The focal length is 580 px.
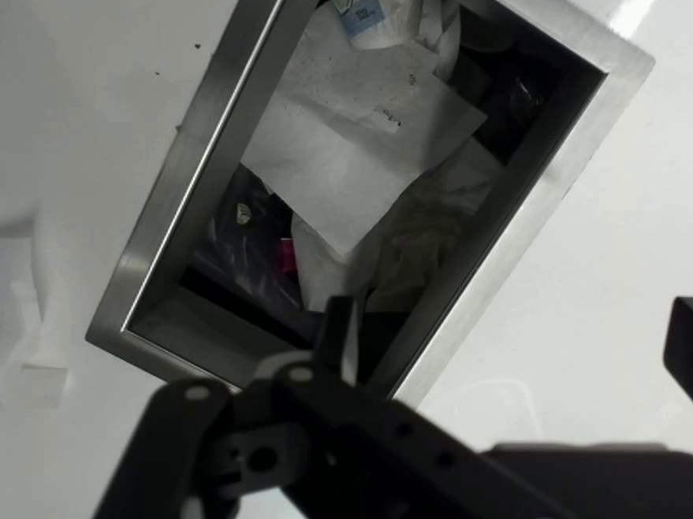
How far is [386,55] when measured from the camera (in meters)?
0.42

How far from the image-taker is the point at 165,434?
0.10m

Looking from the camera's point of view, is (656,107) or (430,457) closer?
(430,457)

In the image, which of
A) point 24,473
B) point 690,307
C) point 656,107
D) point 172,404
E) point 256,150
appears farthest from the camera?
point 256,150

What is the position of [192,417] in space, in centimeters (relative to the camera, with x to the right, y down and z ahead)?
(-2.6, 2.7, 10.3)

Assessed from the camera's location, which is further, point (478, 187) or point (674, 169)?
point (478, 187)

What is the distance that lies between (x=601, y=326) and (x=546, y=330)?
0.03 m

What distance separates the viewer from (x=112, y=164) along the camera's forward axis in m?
0.32

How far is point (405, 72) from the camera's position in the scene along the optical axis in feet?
1.39

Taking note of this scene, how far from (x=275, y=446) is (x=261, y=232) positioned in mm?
425

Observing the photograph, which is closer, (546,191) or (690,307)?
(690,307)

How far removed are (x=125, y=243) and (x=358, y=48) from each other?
220mm

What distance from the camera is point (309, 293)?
1.691 ft

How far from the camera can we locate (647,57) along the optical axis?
26.5cm

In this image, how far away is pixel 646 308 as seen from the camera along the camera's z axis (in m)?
0.31

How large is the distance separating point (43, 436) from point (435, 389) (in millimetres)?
246

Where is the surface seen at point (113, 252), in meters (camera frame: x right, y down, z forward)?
(-0.128, -0.004, 0.334)

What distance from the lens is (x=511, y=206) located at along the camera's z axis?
0.30 metres

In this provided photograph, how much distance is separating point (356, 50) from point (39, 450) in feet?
1.13

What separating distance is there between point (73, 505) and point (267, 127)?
0.31 meters

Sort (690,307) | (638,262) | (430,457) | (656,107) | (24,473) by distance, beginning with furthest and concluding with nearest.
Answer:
(24,473) → (638,262) → (656,107) → (690,307) → (430,457)

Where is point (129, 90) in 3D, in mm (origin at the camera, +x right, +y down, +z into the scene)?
(-109, -86, 304)

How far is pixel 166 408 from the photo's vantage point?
0.11 metres
